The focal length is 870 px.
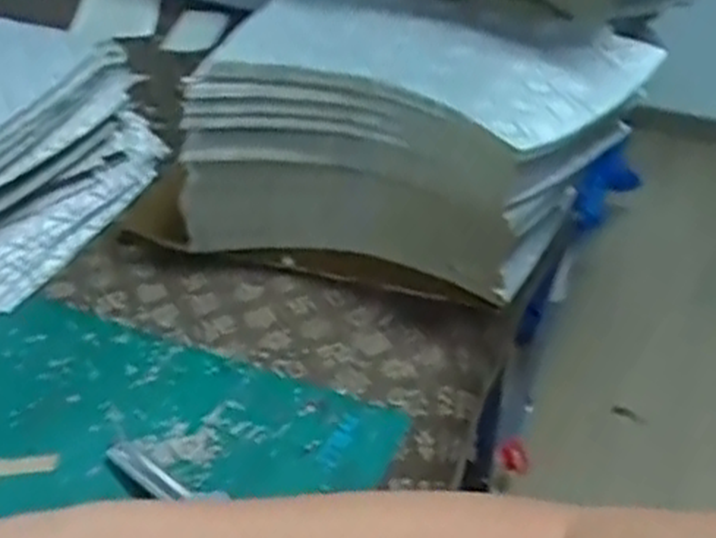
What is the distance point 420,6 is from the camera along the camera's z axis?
29.21 inches

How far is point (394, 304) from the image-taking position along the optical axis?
2.214 feet

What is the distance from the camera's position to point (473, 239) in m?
0.621

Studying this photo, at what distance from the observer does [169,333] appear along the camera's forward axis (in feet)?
2.097

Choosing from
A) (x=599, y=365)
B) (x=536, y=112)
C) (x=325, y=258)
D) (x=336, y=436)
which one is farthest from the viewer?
(x=599, y=365)

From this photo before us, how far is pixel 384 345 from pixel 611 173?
45.78 inches

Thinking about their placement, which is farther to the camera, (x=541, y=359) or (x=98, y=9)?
(x=541, y=359)

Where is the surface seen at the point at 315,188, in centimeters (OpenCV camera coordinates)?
(-3.3, -6.2, 66.9)

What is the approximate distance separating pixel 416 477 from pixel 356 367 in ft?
0.310

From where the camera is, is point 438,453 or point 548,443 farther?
point 548,443

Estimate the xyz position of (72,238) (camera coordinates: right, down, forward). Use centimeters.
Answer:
(-24.0, -2.6, 73.0)

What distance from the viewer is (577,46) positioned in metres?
0.684

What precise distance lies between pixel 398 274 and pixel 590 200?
1139mm

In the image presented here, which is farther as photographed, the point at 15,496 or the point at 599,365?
the point at 599,365

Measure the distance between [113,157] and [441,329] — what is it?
341mm

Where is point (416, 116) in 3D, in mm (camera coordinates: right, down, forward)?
(40, -105, 603)

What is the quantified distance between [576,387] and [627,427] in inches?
4.53

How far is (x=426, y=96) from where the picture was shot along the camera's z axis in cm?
62.2

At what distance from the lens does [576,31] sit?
0.684 metres

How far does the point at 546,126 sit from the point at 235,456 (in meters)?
0.298

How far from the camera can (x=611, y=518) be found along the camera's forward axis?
0.355 m

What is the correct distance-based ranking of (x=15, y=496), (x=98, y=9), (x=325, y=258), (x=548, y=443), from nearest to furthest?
(x=15, y=496)
(x=325, y=258)
(x=98, y=9)
(x=548, y=443)

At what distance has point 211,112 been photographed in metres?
0.664
